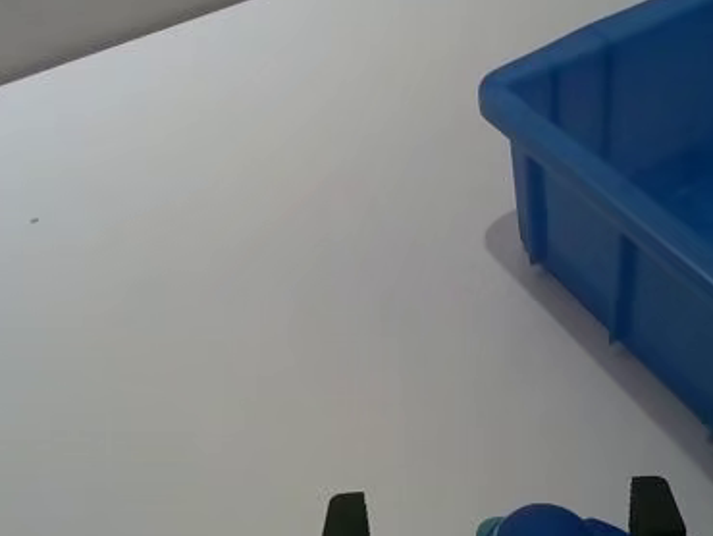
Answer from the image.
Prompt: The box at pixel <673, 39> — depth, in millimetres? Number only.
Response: 252

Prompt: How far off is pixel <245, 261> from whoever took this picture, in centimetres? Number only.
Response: 30.7

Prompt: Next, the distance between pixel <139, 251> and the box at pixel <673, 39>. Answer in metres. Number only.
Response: 0.222

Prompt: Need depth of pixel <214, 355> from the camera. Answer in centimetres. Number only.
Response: 27.6

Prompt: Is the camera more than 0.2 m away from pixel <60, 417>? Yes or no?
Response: Yes

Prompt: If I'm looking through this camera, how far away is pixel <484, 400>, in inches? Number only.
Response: 9.5

